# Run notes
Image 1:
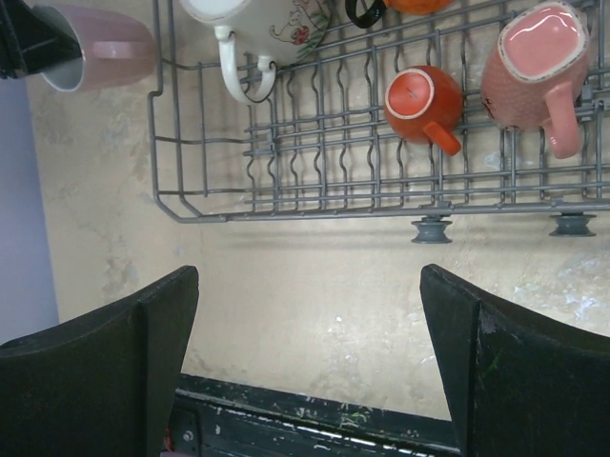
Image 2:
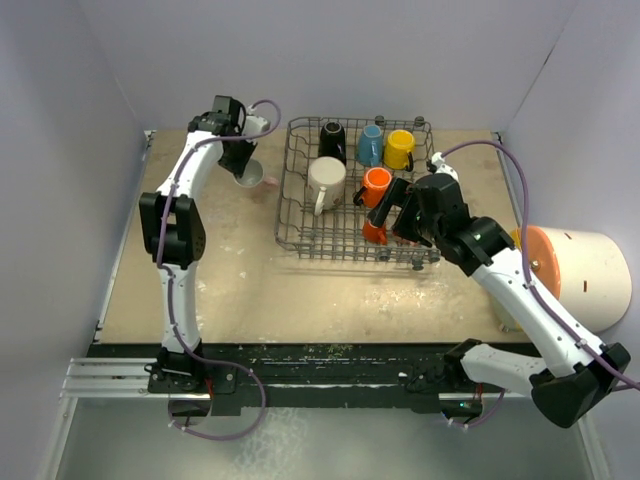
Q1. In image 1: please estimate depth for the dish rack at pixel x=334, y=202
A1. about 0.397 m

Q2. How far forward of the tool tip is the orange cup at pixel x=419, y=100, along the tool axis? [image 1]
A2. about 0.175 m

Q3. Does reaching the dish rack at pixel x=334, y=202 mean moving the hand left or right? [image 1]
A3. right

